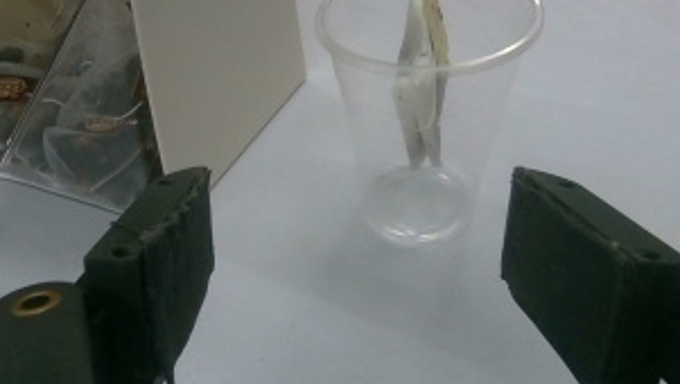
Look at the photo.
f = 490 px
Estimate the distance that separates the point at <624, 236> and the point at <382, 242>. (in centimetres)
about 14.1 centimetres
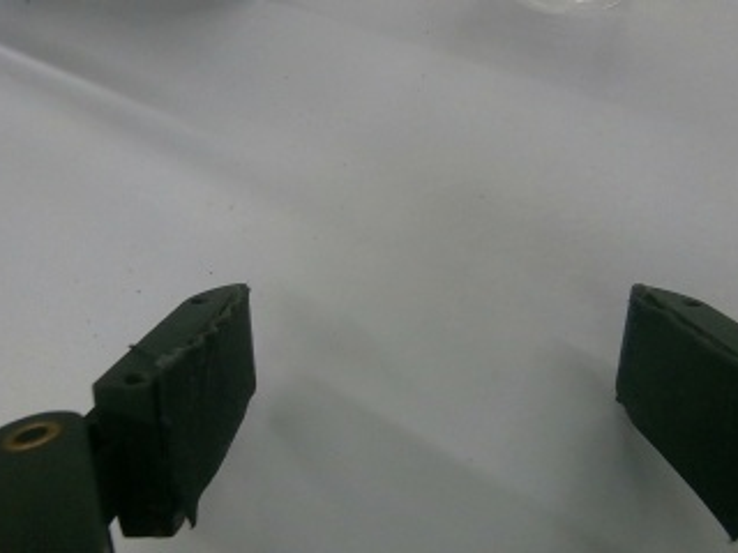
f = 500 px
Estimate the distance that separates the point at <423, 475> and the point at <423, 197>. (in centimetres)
about 7.2 centimetres
